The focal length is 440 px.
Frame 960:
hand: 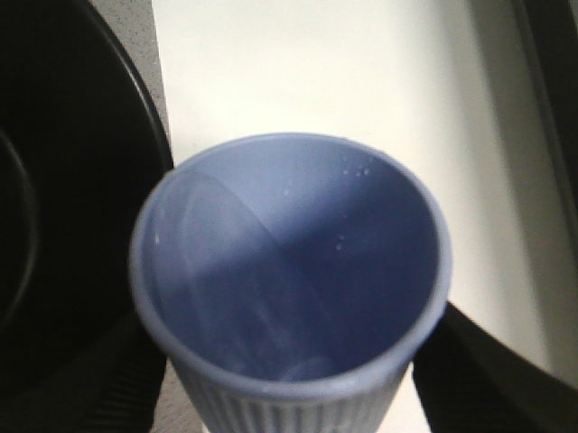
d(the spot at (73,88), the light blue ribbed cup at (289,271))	124 mm
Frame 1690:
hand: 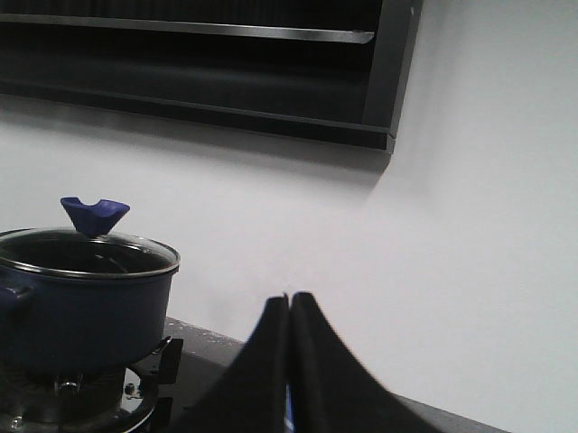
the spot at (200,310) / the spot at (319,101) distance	367 mm
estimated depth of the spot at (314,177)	617 mm
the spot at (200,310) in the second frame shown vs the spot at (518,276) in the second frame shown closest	the spot at (518,276) in the second frame shown
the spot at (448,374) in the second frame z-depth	566 mm
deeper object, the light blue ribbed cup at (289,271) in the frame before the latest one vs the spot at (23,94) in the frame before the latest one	the spot at (23,94) in the frame before the latest one
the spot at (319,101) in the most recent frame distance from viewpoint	578 mm
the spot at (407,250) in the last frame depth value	576 mm
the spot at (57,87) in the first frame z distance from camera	197 mm
